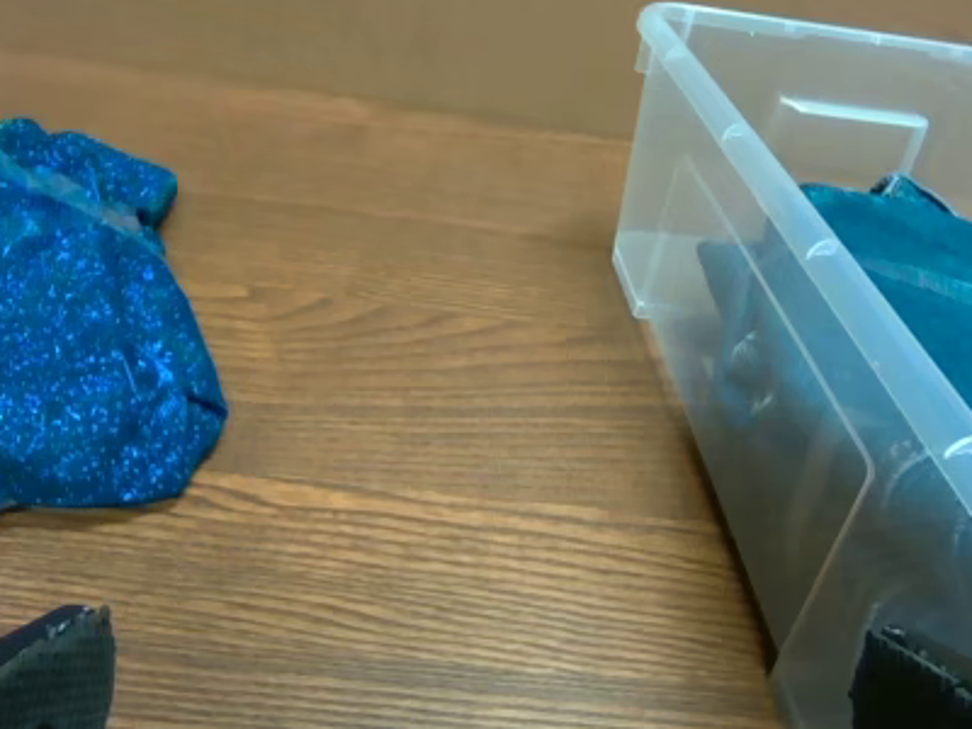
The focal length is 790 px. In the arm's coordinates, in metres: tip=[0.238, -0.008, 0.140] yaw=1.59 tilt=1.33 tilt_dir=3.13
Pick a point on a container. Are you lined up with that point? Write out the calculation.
Container: pixel (788, 103)
Going straight down, the gripper lands: below the image
Error right in the image ≈ 0.170 m
Error up in the image ≈ 0.374 m
Image right, in the arm's axes = (cos(yaw), sin(yaw)) = (cos(1.59), sin(1.59)) = (-0.019, 1.000)
Image up, in the arm's axes = (-sin(yaw), cos(yaw)) = (-1.000, -0.019)
Move = error right × image right + error up × image up = 0.170 × (-0.019, 1.000) + 0.374 × (-1.000, -0.019) = (-0.377, 0.163) m
Goal = tip + move = (0.238, -0.008) + (-0.377, 0.163) = (-0.139, 0.155) m
Distance to move = √((-0.377)² + 0.163²) = 0.411 m
Lined up (within 0.02 m)? 0.411 ≥ 0.02, so no
